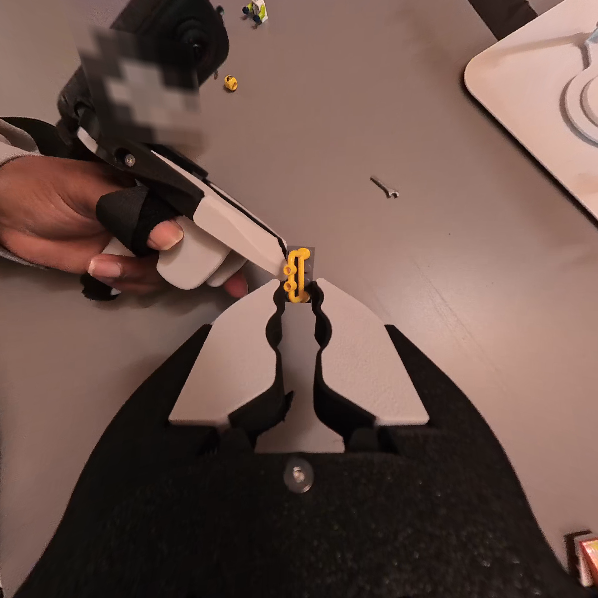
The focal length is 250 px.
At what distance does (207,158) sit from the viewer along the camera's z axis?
23.8 centimetres

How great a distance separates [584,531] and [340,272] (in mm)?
243

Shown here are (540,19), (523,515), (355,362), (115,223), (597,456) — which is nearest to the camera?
(523,515)

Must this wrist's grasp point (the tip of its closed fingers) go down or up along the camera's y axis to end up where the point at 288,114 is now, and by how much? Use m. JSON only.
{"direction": "up", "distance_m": 0.169}

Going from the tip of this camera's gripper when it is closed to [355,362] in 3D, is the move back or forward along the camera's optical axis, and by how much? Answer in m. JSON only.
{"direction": "back", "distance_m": 0.065}

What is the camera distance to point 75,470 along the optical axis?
0.194 meters

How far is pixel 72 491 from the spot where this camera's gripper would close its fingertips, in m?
0.238

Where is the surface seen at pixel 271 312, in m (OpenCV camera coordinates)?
(-0.011, 0.005, 0.101)

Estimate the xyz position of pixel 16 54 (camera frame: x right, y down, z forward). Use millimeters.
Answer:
(-306, -265, 272)

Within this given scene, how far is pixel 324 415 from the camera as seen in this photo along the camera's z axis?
7.4 cm

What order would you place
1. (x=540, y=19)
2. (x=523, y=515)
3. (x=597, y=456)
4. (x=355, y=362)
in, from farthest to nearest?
(x=540, y=19)
(x=597, y=456)
(x=355, y=362)
(x=523, y=515)

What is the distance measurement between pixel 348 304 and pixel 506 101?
0.273m

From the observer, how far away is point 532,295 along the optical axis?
0.200m

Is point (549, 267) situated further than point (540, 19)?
No

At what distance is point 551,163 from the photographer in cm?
21.4

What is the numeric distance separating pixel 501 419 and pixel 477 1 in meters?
0.395

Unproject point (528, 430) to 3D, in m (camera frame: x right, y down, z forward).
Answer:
(0.167, 0.096, 0.183)

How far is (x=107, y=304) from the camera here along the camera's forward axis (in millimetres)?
218

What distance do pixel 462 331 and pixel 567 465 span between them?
11.2 cm

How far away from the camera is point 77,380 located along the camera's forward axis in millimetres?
207

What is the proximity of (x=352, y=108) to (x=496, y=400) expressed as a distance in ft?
0.918

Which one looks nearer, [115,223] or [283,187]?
[115,223]

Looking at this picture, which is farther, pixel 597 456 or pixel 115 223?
pixel 597 456

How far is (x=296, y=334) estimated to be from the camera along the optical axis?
20.5 cm

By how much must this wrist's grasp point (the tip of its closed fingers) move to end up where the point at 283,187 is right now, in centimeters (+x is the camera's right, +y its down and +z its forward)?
(-1.4, -9.3, 8.4)

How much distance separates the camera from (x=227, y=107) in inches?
9.71

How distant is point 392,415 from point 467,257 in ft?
0.642
